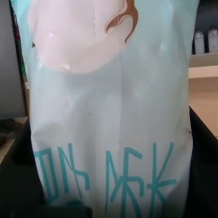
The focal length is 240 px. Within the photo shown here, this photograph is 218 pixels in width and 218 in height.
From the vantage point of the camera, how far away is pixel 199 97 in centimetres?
50.1

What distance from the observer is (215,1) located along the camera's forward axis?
5.445 feet

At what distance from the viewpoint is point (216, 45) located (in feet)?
5.355

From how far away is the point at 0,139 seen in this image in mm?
705

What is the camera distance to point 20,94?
0.550 meters

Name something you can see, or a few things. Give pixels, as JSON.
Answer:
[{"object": "pack", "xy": [108, 80]}]
